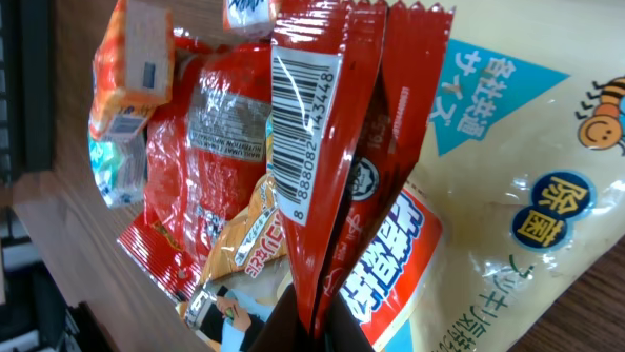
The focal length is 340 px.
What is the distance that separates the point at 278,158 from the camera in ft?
0.24

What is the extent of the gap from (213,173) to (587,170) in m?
0.15

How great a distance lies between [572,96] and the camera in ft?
0.24

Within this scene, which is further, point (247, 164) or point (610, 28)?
point (247, 164)

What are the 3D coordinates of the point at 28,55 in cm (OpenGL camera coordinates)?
(-33.2, 14.1, -39.5)

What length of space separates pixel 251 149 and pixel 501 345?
126 mm

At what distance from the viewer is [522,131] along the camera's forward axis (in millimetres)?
79

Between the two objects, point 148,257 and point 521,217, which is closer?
point 521,217

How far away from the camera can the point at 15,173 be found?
1.467 ft

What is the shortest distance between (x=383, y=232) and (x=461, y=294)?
0.03m

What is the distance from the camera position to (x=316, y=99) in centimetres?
6.6

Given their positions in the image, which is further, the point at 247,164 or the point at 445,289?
the point at 247,164

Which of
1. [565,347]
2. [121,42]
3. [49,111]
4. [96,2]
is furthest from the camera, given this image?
[49,111]

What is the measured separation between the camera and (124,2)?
6.23 inches

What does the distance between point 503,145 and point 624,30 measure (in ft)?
0.10

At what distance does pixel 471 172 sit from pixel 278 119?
52 mm

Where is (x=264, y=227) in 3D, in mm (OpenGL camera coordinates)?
(-20, -22, -145)

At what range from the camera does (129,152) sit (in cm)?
25.6

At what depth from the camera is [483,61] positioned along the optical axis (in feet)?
0.27

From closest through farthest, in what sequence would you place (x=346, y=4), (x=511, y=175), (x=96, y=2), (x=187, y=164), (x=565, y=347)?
(x=346, y=4), (x=511, y=175), (x=565, y=347), (x=187, y=164), (x=96, y=2)

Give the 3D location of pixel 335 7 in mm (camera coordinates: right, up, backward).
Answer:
(4, 31, -63)

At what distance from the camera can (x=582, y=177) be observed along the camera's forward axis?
0.08 meters

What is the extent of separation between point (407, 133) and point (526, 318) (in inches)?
2.64
